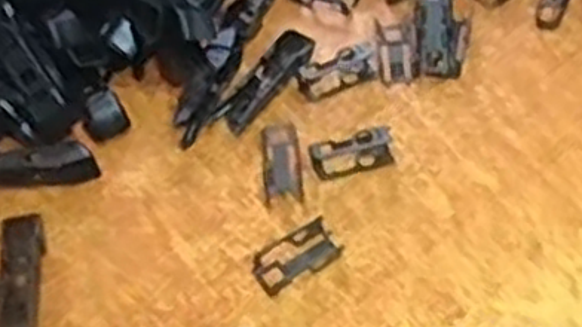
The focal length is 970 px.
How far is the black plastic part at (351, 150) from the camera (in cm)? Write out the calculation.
Edges: (310, 164), (391, 143)
Real size ≈ 4.0 cm
Size in pixels = √((391 − 310)² + (164 − 143)²) = 84 px
Distance from the camera = focal length × real size ÷ size in pixels = 970 × 4.0 ÷ 84 = 46.2 cm
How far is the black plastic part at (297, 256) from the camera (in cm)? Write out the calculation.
Edges: (254, 278), (332, 235)
Real size ≈ 4.0 cm
Size in pixels = √((332 − 254)² + (278 − 235)²) = 89 px
Distance from the camera = focal length × real size ÷ size in pixels = 970 × 4.0 ÷ 89 = 43.6 cm
